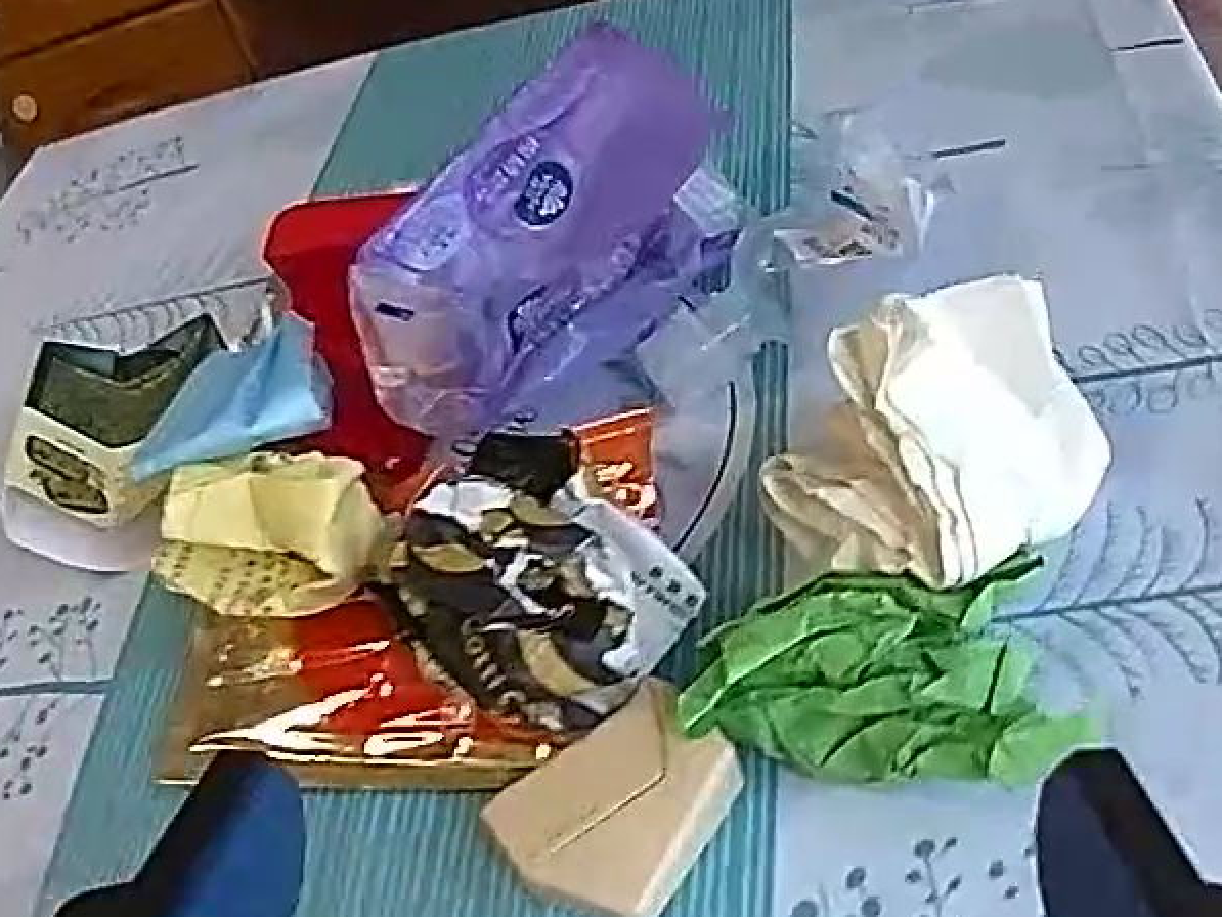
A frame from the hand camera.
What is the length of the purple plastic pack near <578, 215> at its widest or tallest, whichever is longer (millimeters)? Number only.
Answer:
149
